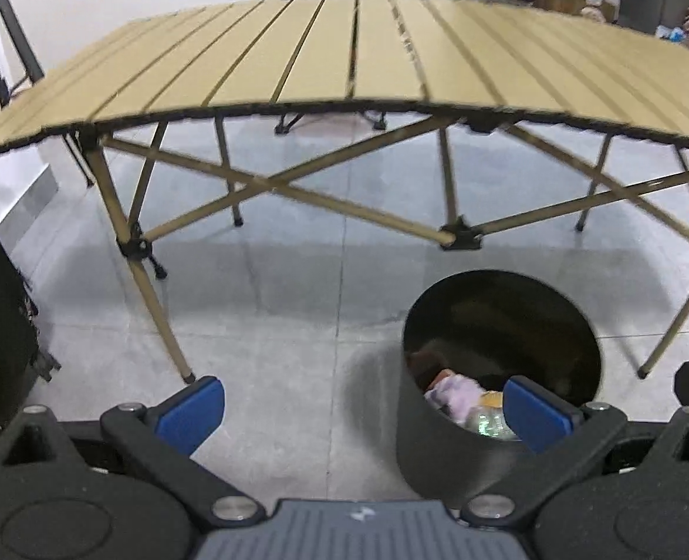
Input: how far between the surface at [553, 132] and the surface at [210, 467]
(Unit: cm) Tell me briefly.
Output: Measured in 3D, the distance from the surface at [553, 132] to the surface at [210, 467] is 142.1 cm.
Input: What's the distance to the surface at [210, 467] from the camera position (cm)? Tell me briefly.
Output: The z-distance from the camera to the surface at [210, 467] is 60.9 cm.
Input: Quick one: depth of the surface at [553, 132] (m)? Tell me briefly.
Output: The camera is separated from the surface at [553, 132] by 1.333 m.
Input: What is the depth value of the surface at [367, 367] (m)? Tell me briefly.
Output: The camera is separated from the surface at [367, 367] by 0.732 m.
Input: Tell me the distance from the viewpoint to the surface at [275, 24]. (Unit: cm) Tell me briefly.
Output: The camera sees the surface at [275, 24] at a depth of 52.8 cm.
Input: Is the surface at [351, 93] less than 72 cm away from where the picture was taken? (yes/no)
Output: Yes.
